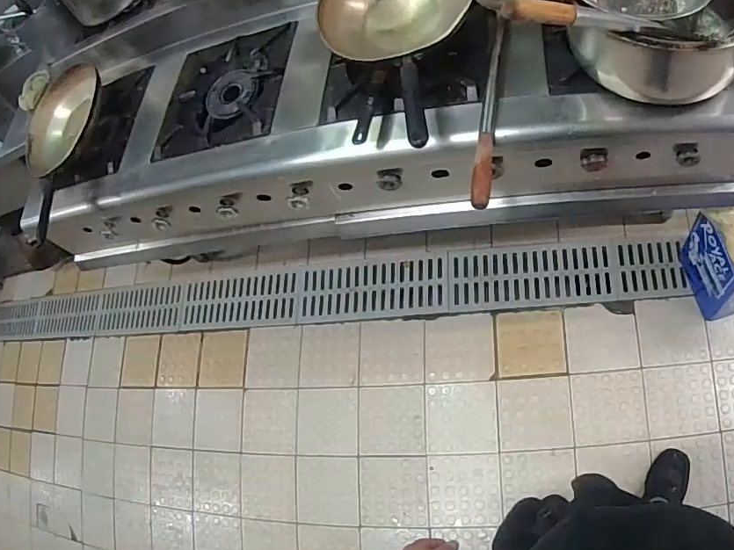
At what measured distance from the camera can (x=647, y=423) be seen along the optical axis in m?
1.225

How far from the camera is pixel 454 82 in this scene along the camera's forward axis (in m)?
0.874

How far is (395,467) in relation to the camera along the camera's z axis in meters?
1.435

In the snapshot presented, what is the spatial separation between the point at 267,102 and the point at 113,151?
39.3 cm

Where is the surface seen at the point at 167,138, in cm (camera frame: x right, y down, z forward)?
(-43.5, -27.4, 106.1)

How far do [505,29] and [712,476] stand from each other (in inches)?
46.36

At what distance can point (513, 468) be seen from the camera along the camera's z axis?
4.281 feet

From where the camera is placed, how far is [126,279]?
2.039 m

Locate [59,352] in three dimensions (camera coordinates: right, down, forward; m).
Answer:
(-1.333, 0.294, 1.999)

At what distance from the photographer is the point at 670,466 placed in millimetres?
1143

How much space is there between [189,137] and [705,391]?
54.52 inches

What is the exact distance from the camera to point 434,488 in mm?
1373

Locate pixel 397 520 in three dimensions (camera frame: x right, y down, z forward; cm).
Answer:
(4.8, 65.0, 135.3)

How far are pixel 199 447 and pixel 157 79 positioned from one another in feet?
3.599

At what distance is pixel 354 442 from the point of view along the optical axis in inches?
59.21

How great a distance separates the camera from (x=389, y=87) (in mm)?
883
